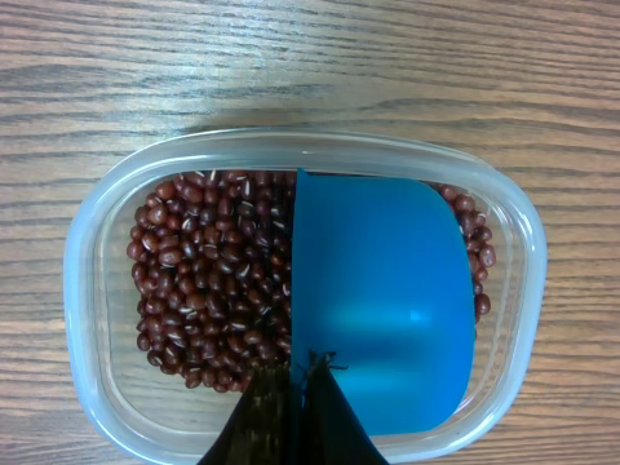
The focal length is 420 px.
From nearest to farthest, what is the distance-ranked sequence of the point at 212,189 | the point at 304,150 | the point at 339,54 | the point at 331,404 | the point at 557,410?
the point at 331,404
the point at 304,150
the point at 212,189
the point at 339,54
the point at 557,410

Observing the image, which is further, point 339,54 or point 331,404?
point 339,54

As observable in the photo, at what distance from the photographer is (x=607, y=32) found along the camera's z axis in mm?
199

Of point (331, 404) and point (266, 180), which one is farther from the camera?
point (266, 180)

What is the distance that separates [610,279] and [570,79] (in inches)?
4.56

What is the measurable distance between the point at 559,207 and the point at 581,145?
0.03m

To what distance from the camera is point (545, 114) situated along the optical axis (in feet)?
0.68

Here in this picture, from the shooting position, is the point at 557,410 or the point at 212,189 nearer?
the point at 212,189

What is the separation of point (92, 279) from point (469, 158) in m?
0.12

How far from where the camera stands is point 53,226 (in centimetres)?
19.0

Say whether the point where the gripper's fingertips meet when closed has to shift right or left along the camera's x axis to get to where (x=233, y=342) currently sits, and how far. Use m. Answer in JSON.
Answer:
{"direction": "left", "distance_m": 0.027}

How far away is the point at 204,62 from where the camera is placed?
0.588ft

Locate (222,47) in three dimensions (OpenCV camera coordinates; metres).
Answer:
(-0.037, -0.080, 0.178)

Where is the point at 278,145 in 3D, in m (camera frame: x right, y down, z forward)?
(-0.009, -0.025, 0.119)

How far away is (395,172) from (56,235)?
158mm

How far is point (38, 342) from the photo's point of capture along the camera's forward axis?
0.20 metres

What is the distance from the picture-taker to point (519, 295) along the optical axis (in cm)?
15.0

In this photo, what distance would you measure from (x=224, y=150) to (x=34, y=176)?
0.394 ft

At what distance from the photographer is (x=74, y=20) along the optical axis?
16.8 cm

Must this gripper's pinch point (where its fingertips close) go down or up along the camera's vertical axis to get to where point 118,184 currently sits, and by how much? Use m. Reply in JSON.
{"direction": "up", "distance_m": 0.048}

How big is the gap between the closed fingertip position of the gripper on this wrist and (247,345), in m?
0.07

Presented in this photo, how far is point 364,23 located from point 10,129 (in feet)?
0.52

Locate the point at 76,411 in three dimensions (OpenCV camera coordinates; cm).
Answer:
(-12.3, 9.4, 21.8)

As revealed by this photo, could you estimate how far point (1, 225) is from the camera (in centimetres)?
18.7

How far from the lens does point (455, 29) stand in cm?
18.9

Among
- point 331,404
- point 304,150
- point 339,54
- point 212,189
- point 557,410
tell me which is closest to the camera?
point 331,404

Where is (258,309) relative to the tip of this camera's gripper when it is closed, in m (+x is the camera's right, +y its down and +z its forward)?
(-0.017, -0.006, 0.061)
